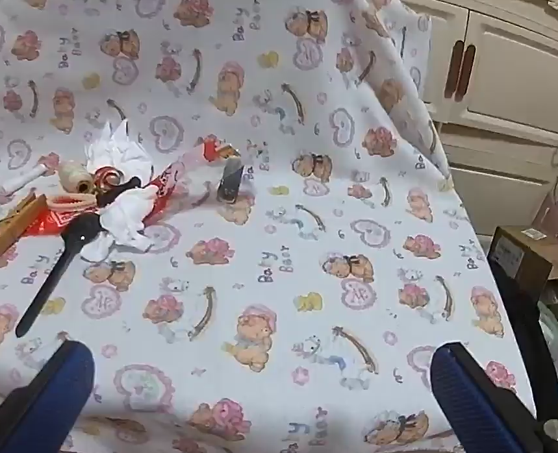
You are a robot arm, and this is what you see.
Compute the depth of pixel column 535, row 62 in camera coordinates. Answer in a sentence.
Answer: The distance between the lens and pixel column 535, row 62 is 60.2 cm.
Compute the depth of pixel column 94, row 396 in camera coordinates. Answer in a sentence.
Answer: The distance between the lens and pixel column 94, row 396 is 18.5 cm.
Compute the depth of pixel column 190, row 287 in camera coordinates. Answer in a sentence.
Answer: The distance between the lens and pixel column 190, row 287 is 25.0 cm.
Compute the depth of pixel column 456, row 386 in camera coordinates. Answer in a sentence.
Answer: The distance between the lens and pixel column 456, row 386 is 8.8 cm.
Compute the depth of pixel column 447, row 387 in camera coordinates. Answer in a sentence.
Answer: The distance between the lens and pixel column 447, row 387 is 9.4 cm.
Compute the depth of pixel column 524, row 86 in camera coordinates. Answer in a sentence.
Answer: The distance between the lens and pixel column 524, row 86 is 63.4 cm.
